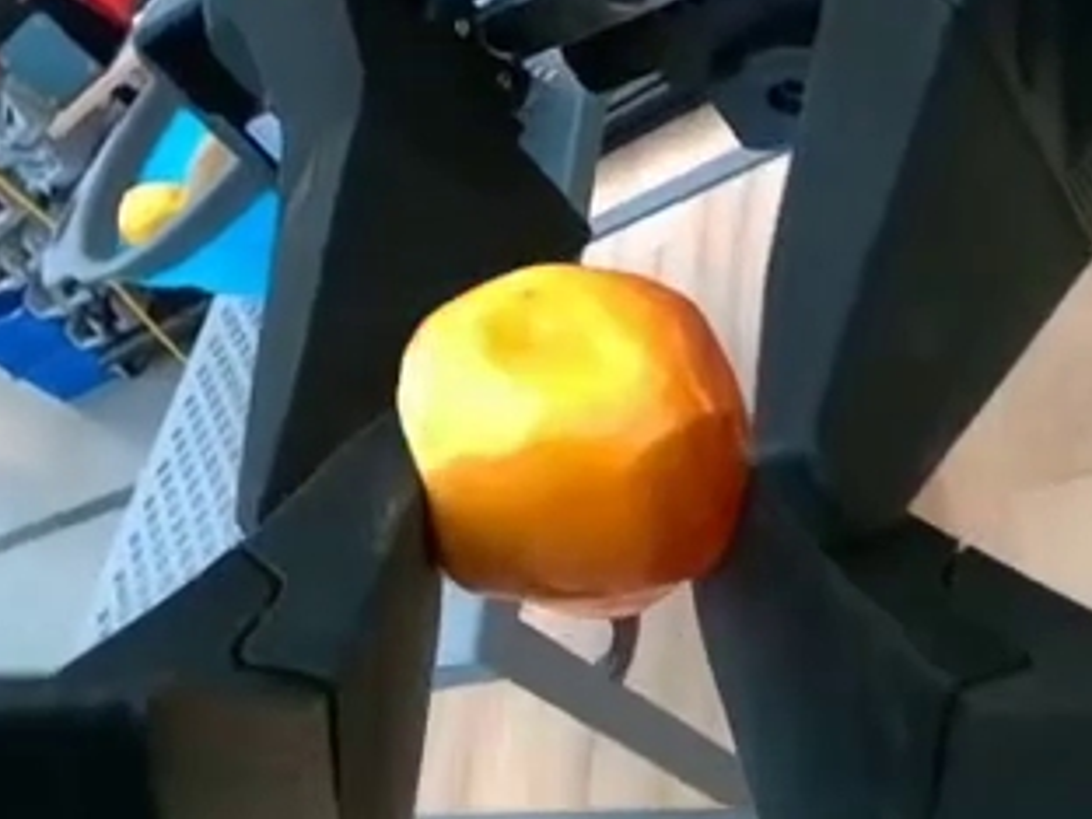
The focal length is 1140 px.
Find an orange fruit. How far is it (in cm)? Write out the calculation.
Position in the image: (568, 432)
Endpoints: (531, 266), (629, 616)
Apparent span = √((629 - 531)² + (616 - 266)²) = 363 px
Actual span ≈ 2.9 cm
Depth = focal length · actual span / apparent span = 1140 · 2.9 / 363 = 9.1 cm
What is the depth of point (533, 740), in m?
0.441
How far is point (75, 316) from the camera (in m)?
3.485
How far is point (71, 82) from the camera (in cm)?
262.5
